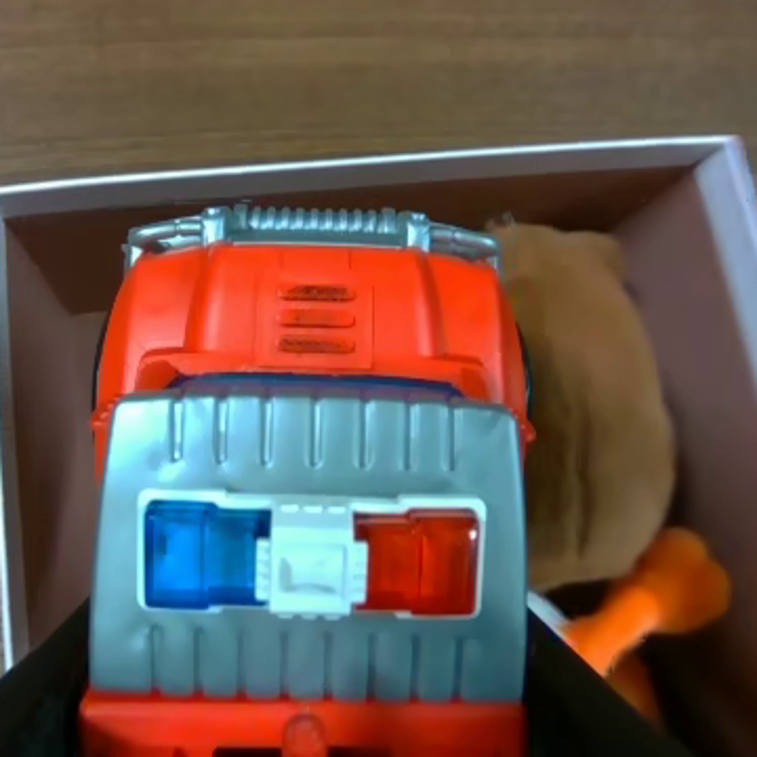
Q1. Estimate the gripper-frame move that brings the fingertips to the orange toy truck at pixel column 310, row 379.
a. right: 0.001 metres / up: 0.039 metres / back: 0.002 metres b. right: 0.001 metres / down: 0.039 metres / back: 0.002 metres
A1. a

